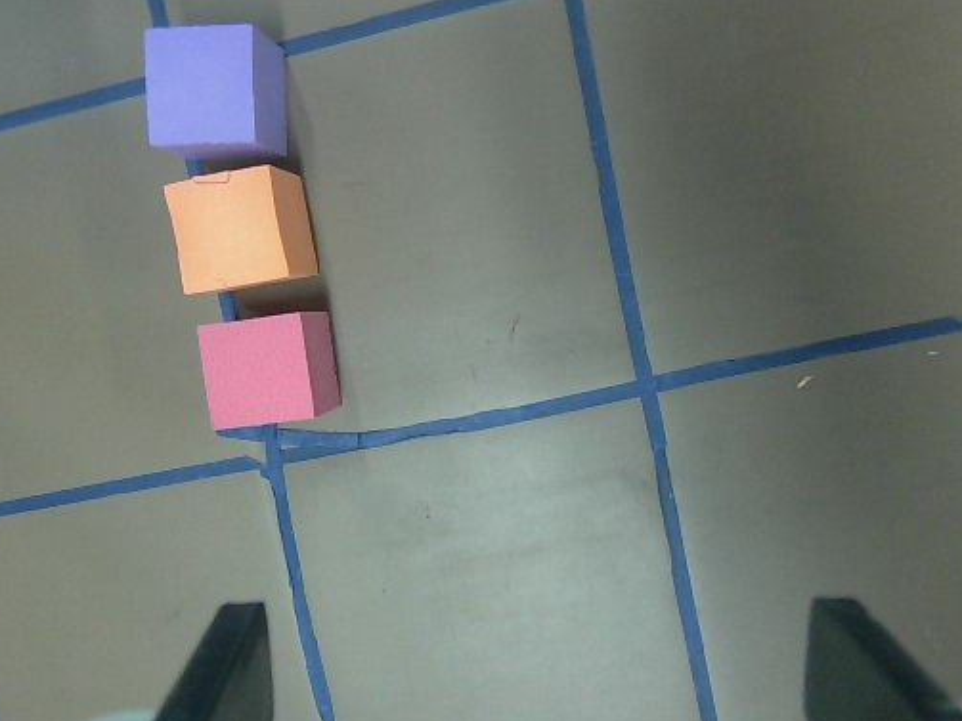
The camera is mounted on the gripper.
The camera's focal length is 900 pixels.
Prompt: Before I do anything, I need to know how wide the orange block seen at (240, 222) is.
Response: 7.3 cm.

Prompt: How wide must the gripper open to fit around the purple block seen at (215, 79)?
Response: 7.5 cm.

Prompt: depth from camera for the orange block seen at (240, 222)
Response: 48.0 cm.

Prompt: What's the distance from my viewpoint to the purple block seen at (215, 79)?
Response: 46.5 cm.

